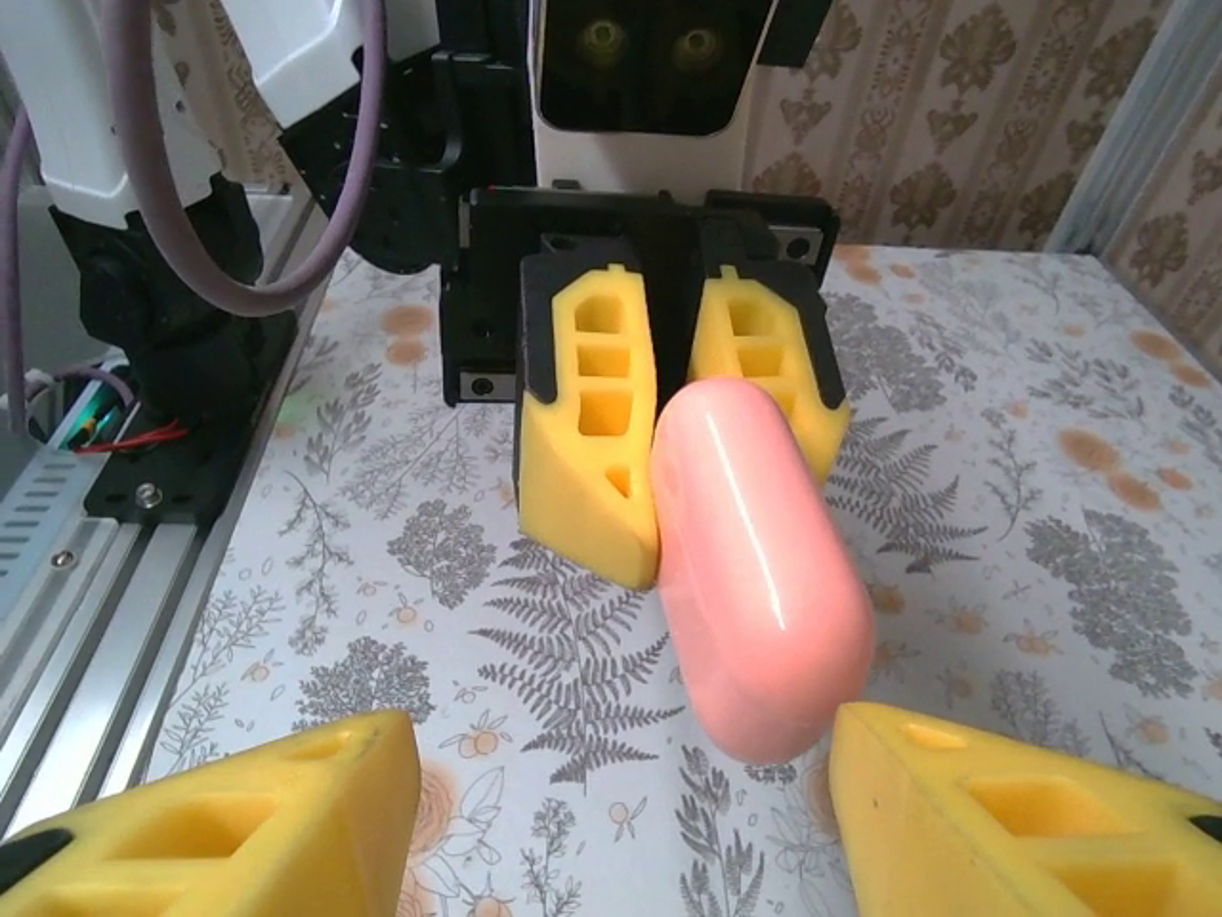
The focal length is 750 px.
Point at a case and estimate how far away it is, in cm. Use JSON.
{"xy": [758, 562], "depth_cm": 10.5}
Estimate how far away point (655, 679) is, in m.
0.366
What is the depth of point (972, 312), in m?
0.632
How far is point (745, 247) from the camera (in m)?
0.170
